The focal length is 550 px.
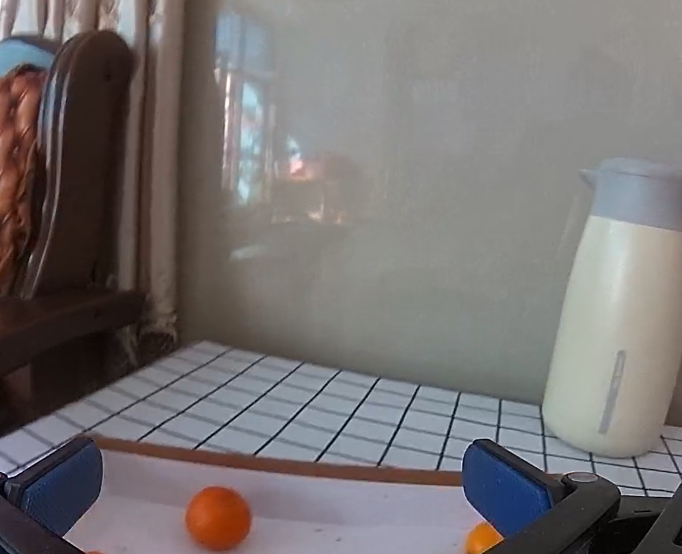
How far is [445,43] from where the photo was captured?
2.008 ft

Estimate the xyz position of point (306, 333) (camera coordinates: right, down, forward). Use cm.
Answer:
(-4.4, 7.4, 71.2)

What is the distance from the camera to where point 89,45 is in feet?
1.931

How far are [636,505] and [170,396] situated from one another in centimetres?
50.5

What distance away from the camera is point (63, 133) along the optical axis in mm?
576

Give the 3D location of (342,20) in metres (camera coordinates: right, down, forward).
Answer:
(0.008, -0.324, 0.645)

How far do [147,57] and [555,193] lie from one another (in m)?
0.545

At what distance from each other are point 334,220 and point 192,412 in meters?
0.301

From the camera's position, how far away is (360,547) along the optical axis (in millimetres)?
323

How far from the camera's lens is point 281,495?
338 millimetres

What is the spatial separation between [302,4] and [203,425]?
528 millimetres

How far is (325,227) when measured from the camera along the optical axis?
68.8 cm

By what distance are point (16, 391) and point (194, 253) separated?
31.1 centimetres

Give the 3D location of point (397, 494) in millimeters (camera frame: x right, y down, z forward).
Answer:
(40, 142, 342)

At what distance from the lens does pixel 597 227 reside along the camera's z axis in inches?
19.02

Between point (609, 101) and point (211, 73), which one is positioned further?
point (211, 73)

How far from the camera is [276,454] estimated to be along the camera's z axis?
44.3cm

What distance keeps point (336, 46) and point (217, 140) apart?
204mm

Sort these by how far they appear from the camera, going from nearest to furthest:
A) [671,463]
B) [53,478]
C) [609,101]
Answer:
[53,478], [671,463], [609,101]

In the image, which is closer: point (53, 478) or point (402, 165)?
point (53, 478)

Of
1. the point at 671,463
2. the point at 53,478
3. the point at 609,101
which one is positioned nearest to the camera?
the point at 53,478

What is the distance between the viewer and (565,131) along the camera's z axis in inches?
23.01

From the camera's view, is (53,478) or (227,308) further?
(227,308)
